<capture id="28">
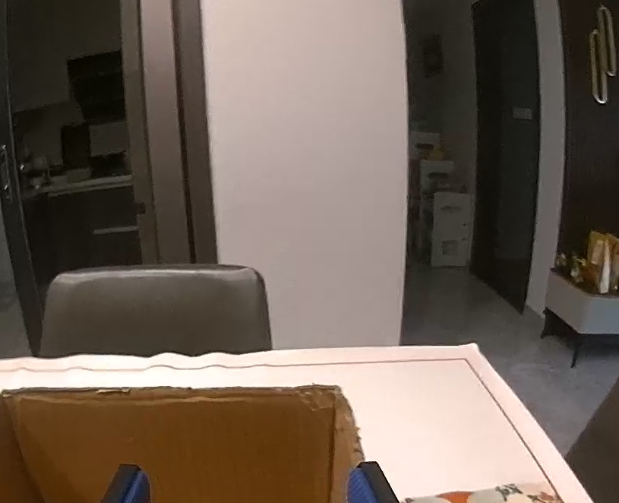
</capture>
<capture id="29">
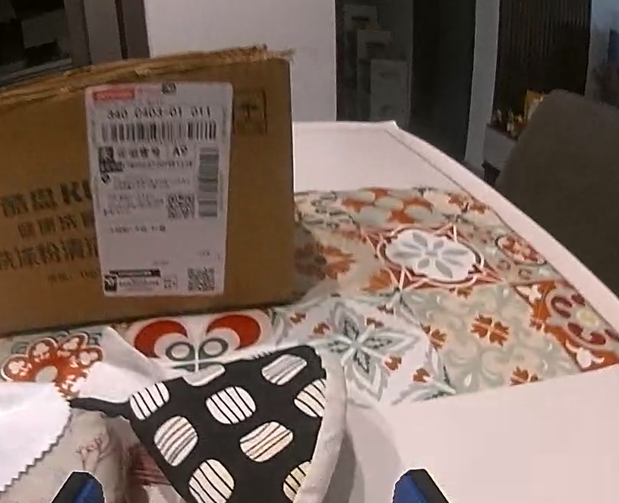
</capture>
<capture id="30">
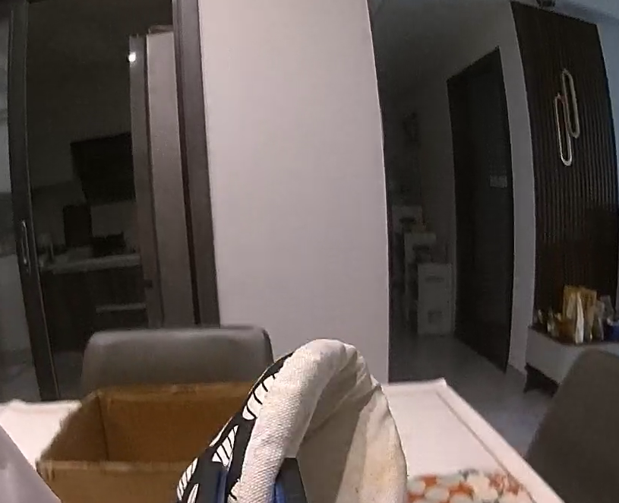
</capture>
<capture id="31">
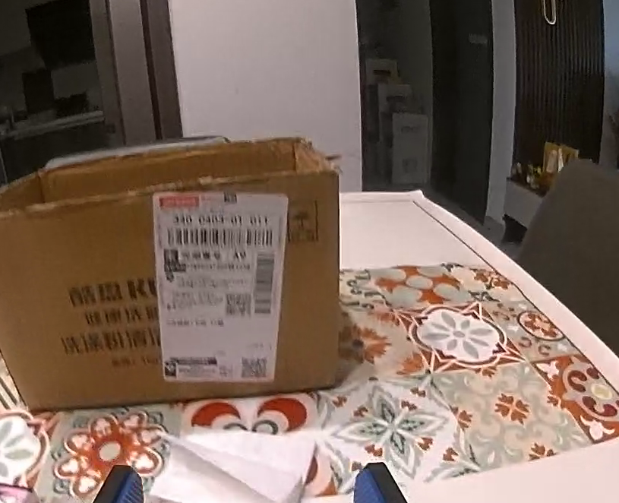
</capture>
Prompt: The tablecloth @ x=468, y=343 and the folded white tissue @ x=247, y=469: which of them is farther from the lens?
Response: The tablecloth

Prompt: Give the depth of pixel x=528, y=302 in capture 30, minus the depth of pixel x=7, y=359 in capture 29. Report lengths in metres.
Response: 2.31 m

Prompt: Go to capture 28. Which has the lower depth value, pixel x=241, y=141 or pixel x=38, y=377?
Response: Pixel x=38, y=377

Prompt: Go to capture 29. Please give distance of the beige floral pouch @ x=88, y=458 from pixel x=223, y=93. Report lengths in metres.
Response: ~0.18 m

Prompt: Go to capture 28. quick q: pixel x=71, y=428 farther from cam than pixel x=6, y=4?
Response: No

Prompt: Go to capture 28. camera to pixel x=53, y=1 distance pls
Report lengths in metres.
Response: ~2.73 m

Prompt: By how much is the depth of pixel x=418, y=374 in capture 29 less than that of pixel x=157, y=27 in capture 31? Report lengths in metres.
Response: 1.10 m

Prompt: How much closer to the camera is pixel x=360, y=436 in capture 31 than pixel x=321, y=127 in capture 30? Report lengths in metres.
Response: 1.28 m

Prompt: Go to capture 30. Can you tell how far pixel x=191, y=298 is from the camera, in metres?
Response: ~1.66 m

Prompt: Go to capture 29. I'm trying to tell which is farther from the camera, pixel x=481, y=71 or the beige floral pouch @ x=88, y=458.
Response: Pixel x=481, y=71

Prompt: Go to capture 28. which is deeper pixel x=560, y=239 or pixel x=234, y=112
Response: Pixel x=560, y=239

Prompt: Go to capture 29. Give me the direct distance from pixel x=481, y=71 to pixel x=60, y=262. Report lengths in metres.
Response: ~2.76 m

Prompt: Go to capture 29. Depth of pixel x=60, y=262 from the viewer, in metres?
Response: ~0.25 m

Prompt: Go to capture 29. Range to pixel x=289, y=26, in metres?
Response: ~1.39 m

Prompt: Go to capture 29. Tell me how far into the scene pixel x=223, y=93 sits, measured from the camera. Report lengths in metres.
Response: ~0.22 m

